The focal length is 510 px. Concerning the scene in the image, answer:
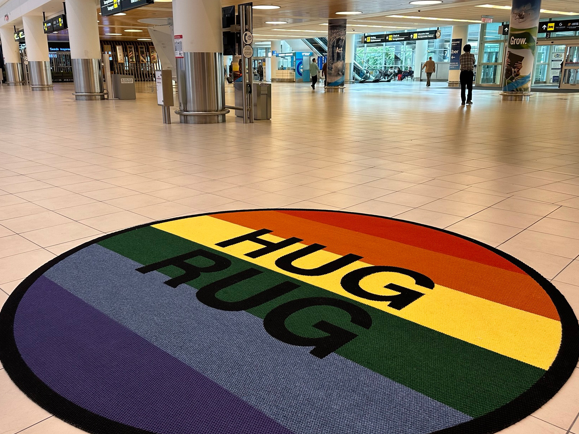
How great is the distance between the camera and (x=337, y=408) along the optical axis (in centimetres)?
175

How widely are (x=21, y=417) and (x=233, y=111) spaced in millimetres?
12189

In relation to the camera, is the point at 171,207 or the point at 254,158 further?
the point at 254,158

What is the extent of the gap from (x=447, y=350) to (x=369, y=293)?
1.86ft

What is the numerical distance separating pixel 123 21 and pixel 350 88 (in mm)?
11245

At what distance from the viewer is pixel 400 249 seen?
320cm

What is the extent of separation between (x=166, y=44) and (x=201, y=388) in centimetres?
2637

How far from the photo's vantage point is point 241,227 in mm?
3606

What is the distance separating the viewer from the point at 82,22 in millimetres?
16248

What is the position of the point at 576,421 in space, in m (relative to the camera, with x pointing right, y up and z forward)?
(0.94, -0.67, 1.73)

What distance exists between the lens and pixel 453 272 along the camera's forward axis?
9.40ft

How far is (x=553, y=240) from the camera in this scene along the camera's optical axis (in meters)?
3.42

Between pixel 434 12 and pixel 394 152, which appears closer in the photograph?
pixel 394 152

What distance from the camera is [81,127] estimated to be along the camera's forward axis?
32.5 feet

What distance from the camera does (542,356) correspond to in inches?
81.5

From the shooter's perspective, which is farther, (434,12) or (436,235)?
(434,12)

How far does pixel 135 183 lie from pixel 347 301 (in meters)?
3.18

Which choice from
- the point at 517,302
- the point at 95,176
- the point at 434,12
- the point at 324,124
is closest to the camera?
the point at 517,302

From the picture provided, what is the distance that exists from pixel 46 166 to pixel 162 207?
269 centimetres

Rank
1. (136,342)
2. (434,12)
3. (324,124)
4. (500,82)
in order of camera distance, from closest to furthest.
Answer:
(136,342) < (324,124) < (434,12) < (500,82)

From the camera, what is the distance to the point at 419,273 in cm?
286

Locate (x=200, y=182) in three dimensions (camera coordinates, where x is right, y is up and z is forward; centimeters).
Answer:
(-88, 34, 507)

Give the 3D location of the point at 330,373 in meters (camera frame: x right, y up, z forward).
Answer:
(0.15, -0.59, 1.94)
